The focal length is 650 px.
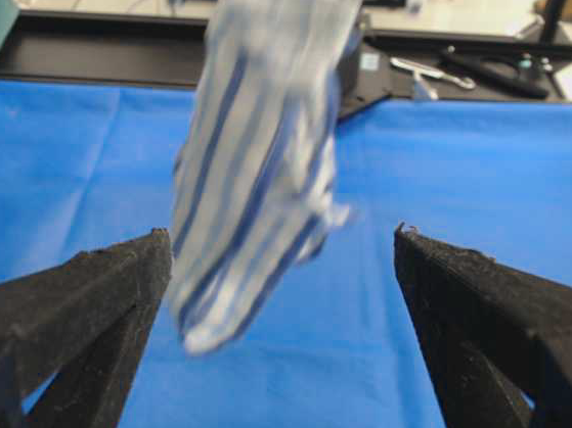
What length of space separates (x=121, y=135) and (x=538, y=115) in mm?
460

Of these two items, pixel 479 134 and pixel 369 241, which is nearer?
pixel 369 241

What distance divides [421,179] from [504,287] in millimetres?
544

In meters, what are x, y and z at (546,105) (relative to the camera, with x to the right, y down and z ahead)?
(0.296, -0.123, 0.744)

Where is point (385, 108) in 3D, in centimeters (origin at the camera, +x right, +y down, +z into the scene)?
(11.1, -11.8, 73.4)

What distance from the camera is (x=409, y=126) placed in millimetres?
719

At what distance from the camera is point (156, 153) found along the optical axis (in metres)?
0.659

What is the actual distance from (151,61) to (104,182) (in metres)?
0.261

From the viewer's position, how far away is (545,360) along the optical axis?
0.294 ft

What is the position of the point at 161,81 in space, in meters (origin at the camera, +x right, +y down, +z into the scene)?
(-0.150, -0.160, 0.783)

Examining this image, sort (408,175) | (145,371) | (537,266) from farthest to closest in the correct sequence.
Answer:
(408,175), (537,266), (145,371)

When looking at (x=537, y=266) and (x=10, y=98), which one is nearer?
(x=537, y=266)

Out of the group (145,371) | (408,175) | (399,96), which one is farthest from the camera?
(399,96)

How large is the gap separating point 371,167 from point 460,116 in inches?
5.64

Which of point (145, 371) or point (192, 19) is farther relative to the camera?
point (192, 19)

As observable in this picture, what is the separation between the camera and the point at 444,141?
2.298ft

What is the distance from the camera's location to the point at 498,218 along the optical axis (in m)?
0.608

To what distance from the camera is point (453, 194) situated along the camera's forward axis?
0.633 m

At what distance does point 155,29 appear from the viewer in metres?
0.885

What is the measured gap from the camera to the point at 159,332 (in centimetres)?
48.4

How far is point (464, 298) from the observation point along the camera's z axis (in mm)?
118

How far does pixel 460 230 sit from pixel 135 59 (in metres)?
0.472

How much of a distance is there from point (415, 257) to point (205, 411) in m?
0.327
